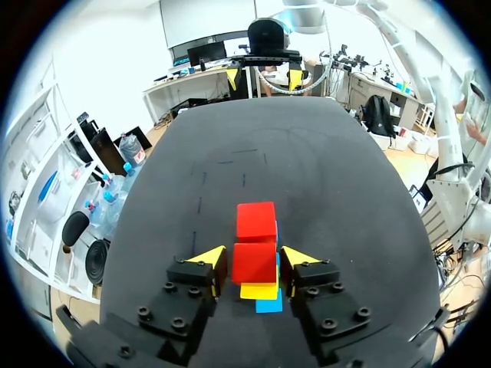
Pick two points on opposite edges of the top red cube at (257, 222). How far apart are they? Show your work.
Actual size ≈ 3.0 cm
Edge pixels: (237, 222), (275, 222)
Size in pixels = 275 - 237 = 38 px
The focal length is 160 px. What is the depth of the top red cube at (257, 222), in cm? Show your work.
Depth = focal length × actual size / size in pixels = 160 × 3.0 / 38 = 12.6 cm
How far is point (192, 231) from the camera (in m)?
0.254
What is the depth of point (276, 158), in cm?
34.9
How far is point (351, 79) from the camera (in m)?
1.388
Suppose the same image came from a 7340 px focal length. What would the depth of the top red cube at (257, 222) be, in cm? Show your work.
Depth = focal length × actual size / size in pixels = 7340 × 3.0 / 38 = 579.5 cm
